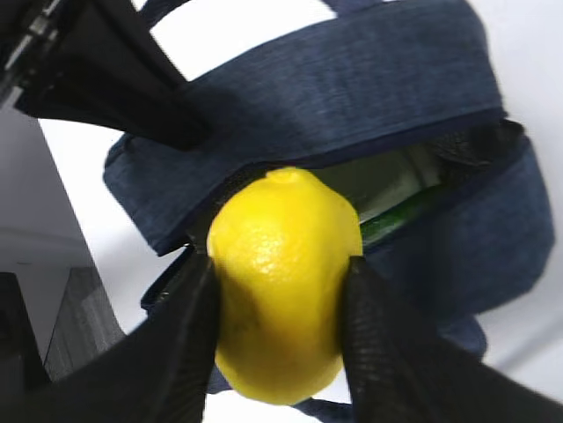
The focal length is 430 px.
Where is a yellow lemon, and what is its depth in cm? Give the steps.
Position in the image: (281, 239)
Opposite edges: (284, 167), (284, 404)
Span in pixels = 404 − 167 = 237 px
True span ≈ 6.4 cm
Depth = focal length × true span ÷ span in pixels = 430 × 6.4 ÷ 237 = 11.6 cm
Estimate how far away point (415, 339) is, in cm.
7.9
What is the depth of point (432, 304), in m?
0.185
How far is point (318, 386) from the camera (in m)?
0.113
